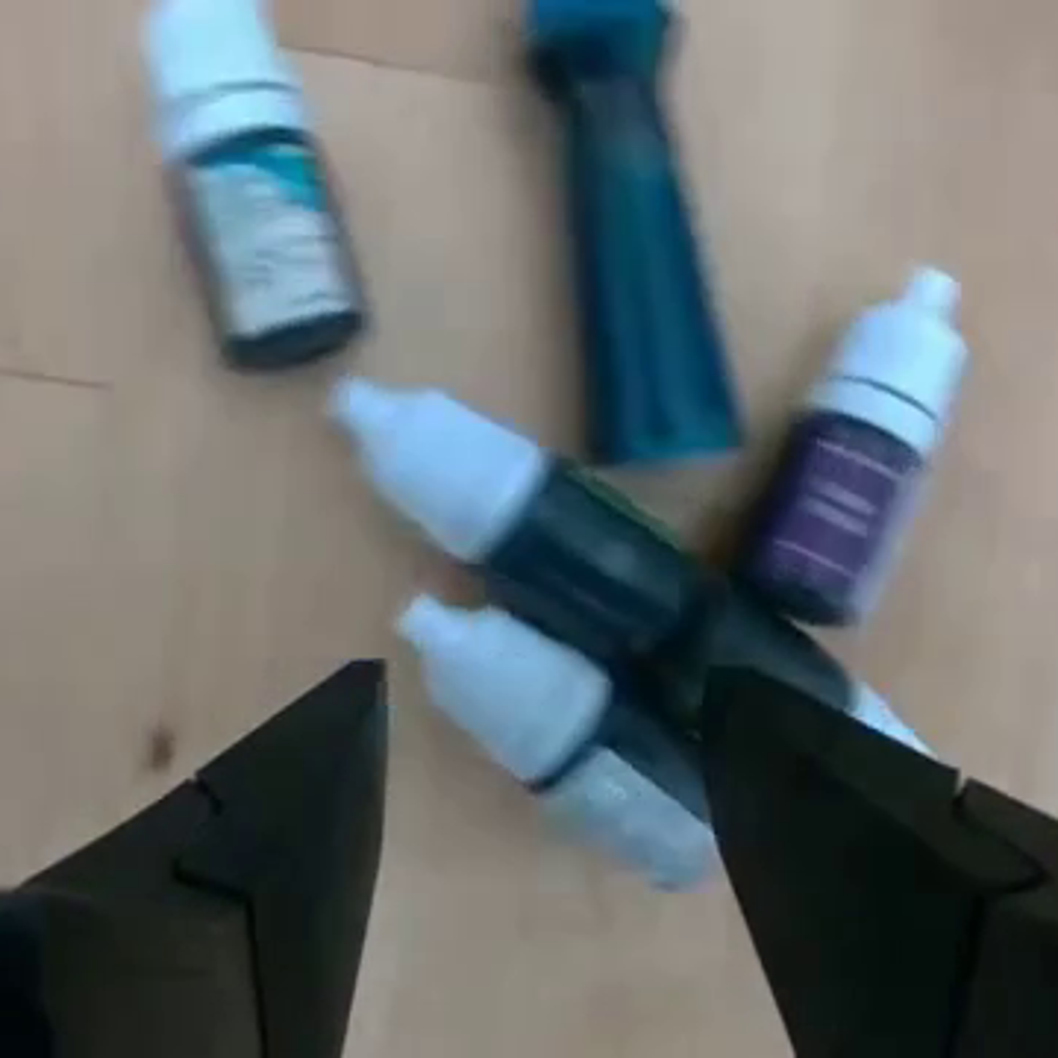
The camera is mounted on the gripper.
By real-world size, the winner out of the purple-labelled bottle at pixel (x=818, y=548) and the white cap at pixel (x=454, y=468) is the purple-labelled bottle.
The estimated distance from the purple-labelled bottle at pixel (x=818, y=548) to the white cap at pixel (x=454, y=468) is 0.04 m.
